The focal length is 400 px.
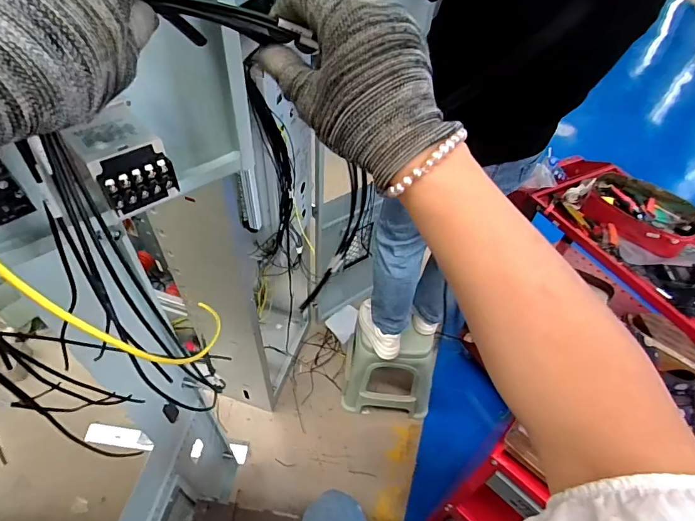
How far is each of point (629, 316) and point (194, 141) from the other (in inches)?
62.82

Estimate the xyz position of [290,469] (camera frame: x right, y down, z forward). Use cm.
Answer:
(-23.1, 85.1, 164.5)

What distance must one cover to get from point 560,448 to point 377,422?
1.632m

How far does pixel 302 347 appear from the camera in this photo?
6.362ft

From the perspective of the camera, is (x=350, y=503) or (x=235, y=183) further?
(x=235, y=183)

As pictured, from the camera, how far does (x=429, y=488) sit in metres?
1.516

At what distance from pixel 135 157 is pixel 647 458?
324 mm

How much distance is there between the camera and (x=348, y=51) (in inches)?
8.07

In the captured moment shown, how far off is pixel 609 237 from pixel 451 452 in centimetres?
95.3

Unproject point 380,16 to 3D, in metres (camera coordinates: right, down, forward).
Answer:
(0.017, -0.124, 0.205)

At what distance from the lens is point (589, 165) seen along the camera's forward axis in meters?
1.363

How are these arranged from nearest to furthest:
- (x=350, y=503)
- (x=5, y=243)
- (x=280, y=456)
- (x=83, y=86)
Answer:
(x=83, y=86) < (x=5, y=243) < (x=350, y=503) < (x=280, y=456)

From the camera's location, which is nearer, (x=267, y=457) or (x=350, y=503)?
(x=350, y=503)

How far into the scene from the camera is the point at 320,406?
1789 mm

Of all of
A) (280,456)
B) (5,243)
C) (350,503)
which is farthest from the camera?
(280,456)

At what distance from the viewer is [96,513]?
146.9 cm

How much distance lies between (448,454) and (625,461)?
150.7 cm

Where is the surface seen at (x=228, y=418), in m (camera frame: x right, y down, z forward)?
(-0.518, 0.687, 1.751)

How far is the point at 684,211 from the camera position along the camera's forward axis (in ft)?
3.795

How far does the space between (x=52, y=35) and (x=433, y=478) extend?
1.713 m

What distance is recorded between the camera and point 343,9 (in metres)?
0.201

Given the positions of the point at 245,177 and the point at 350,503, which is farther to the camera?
the point at 245,177

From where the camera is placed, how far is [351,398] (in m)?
1.728
